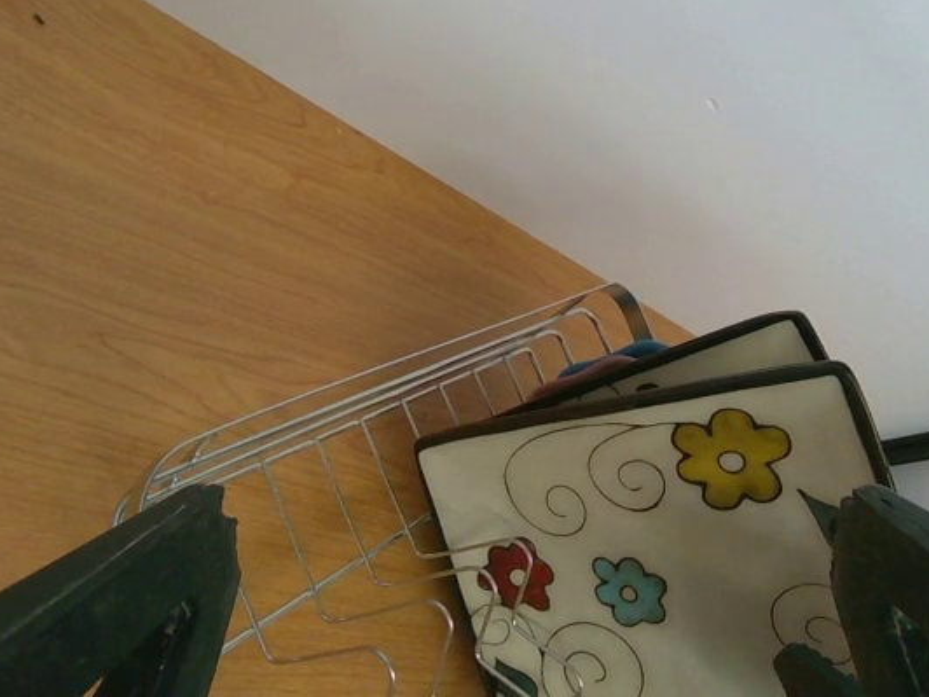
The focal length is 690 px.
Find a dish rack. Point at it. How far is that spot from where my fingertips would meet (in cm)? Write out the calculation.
Where the fingertips would meet: pixel (534, 529), depth ≈ 9.5 cm
Dish rack: pixel (339, 544), depth ≈ 35.6 cm
Ahead = object depth − fingertip depth = 35.6 − 9.5 = 26.1 cm
Right of the fingertips ≈ -9.8 cm
Down from the fingertips ≈ 10.3 cm
Total distance = √(ahead² + right² + down²) = √(26.1² + (-9.8)² + 10.3²) = 29.7 cm
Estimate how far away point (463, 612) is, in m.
0.394
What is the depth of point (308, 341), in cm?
38.5
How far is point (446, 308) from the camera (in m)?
0.470
